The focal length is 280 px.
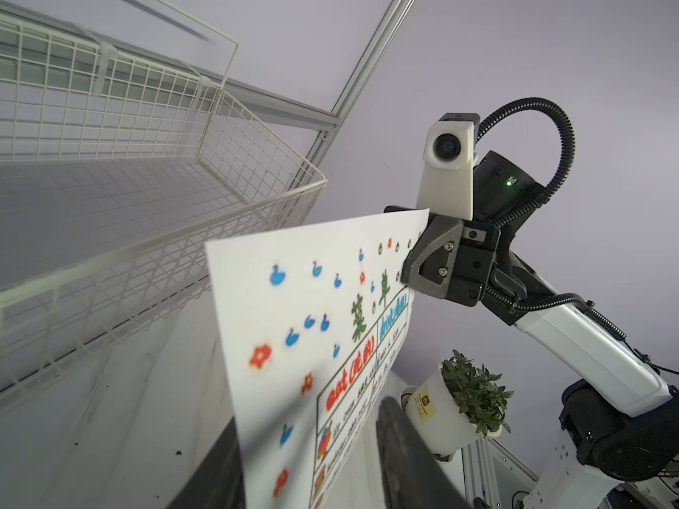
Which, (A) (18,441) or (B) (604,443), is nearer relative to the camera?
(A) (18,441)

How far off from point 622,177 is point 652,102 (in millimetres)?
123

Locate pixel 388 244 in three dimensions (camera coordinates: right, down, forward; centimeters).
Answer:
(2.5, -0.5, 15.4)

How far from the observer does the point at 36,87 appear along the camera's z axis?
0.165 metres

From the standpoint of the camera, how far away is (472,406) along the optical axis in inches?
22.99

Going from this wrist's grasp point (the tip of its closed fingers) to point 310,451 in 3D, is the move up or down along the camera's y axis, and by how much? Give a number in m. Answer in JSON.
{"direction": "down", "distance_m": 0.020}

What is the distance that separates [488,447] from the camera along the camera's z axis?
0.810 metres

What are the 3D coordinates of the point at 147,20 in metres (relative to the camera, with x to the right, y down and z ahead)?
(-0.151, -0.172, 0.214)

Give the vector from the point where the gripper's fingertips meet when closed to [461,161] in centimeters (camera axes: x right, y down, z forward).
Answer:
(10.3, -12.0, 14.0)

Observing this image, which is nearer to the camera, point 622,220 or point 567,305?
point 567,305

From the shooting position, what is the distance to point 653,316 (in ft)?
2.097

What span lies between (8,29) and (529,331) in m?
0.487

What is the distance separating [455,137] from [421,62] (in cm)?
50.1

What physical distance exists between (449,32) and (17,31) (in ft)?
2.228

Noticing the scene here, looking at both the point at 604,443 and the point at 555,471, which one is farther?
the point at 555,471

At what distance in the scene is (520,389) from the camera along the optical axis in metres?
0.772

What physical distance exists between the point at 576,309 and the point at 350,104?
570 millimetres

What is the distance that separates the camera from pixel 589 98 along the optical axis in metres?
0.564

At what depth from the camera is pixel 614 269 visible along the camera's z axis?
0.634m

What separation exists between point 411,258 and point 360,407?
0.322ft

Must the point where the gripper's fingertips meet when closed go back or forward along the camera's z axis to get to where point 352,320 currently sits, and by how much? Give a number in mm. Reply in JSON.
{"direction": "forward", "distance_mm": 28}

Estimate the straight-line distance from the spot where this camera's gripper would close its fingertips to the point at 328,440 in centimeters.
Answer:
4.0

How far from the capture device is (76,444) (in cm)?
32.9

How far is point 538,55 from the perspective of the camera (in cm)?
56.6

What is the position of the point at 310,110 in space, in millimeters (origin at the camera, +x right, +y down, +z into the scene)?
(-57, -252, 527)

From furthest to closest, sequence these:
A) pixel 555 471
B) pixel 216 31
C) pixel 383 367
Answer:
pixel 555 471, pixel 216 31, pixel 383 367

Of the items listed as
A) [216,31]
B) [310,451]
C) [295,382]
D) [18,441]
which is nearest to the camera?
[295,382]
